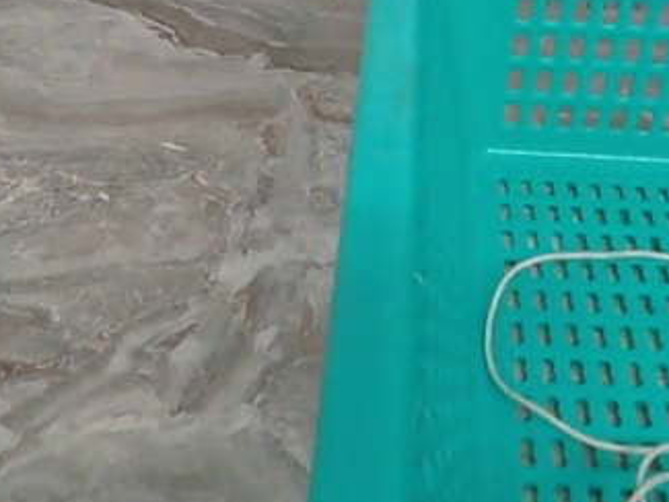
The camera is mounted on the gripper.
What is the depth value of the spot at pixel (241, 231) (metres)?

0.300

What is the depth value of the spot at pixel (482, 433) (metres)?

0.227

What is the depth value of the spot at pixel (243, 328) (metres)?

0.265

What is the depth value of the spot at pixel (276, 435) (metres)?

0.235

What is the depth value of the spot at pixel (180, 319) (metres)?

0.269

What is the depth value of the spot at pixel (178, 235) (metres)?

0.299

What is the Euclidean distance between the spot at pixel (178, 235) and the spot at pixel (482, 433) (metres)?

0.136

